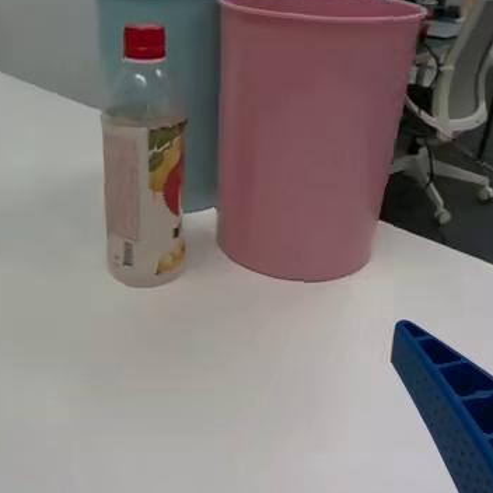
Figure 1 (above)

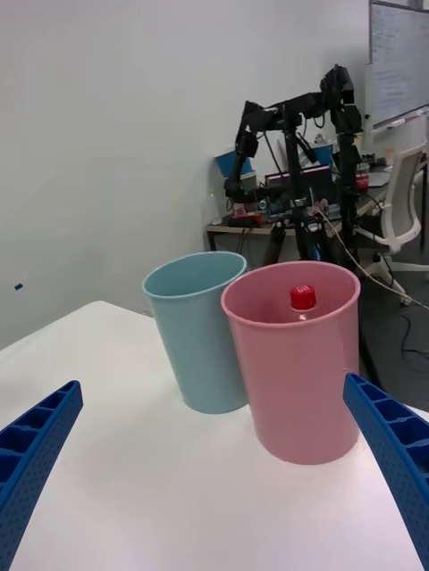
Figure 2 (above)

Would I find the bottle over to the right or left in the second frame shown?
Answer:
right
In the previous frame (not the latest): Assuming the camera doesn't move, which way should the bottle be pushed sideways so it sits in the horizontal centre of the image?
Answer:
right
